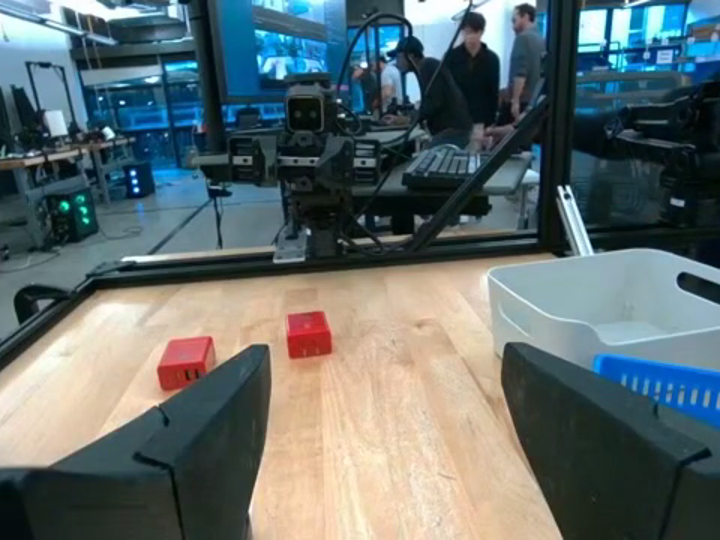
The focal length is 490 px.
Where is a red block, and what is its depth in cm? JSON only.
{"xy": [308, 329], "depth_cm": 51.9}
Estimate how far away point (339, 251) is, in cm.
78.3
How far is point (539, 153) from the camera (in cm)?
75.3
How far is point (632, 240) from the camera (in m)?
0.78
